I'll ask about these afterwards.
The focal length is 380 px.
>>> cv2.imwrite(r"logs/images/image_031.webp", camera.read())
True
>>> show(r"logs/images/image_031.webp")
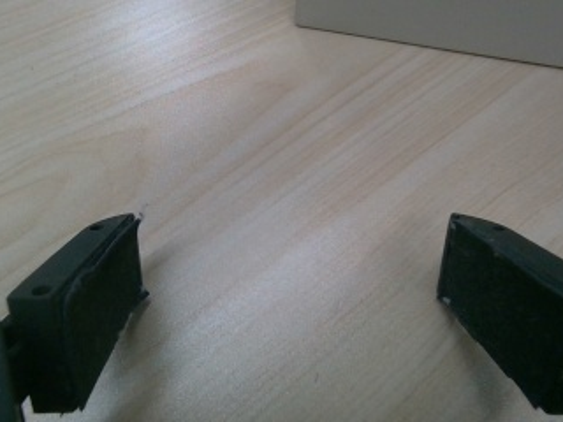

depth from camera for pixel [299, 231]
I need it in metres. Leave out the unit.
0.117
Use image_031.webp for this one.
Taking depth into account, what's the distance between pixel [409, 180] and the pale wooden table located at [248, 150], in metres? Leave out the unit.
0.054
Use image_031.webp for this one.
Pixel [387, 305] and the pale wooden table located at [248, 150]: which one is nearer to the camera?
pixel [387, 305]
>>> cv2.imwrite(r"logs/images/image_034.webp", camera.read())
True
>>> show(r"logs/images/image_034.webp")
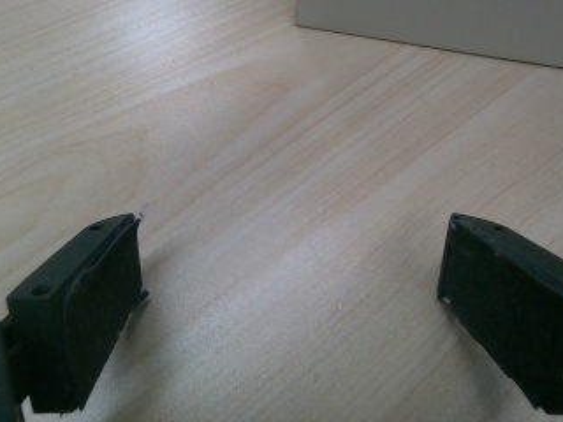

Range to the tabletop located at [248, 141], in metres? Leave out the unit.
0.132
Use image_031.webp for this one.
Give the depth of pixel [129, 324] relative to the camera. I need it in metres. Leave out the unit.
0.100
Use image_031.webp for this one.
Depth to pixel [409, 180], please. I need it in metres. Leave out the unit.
0.129
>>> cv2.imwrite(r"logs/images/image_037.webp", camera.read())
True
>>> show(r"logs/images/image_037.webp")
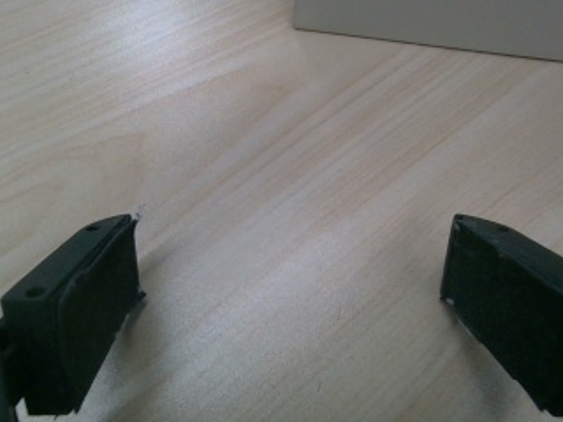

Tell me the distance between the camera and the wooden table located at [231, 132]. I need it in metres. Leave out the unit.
0.132
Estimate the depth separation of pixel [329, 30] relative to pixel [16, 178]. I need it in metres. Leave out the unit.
0.041
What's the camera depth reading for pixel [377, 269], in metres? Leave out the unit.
0.113
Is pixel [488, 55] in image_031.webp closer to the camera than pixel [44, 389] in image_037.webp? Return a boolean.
False
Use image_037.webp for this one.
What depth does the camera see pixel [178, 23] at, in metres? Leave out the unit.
0.157
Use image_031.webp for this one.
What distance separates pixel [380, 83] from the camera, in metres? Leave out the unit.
0.149
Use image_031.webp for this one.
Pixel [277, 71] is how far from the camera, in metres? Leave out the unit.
0.148
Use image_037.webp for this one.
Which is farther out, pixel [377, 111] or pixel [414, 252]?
pixel [377, 111]
